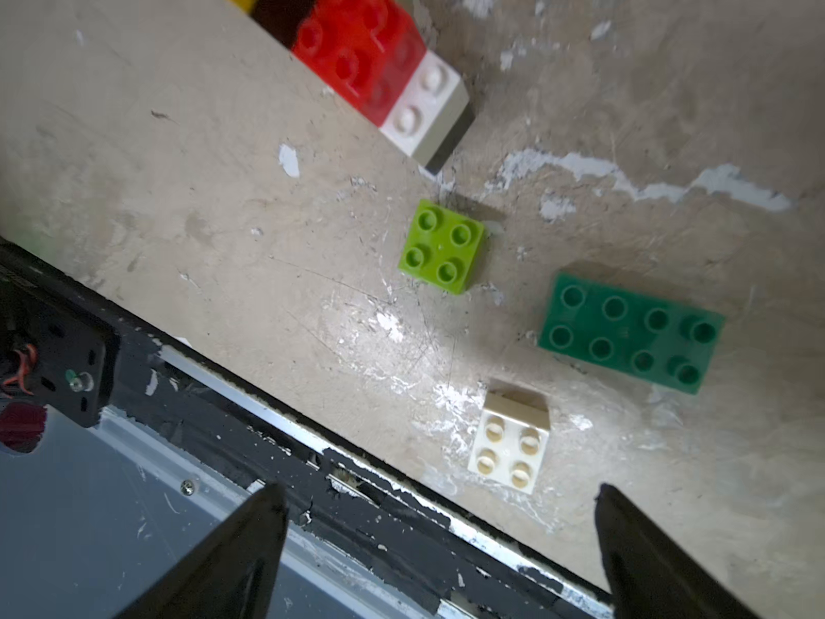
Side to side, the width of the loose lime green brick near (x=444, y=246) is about 3.2 centimeters.
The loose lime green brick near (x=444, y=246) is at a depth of 15.5 centimeters.
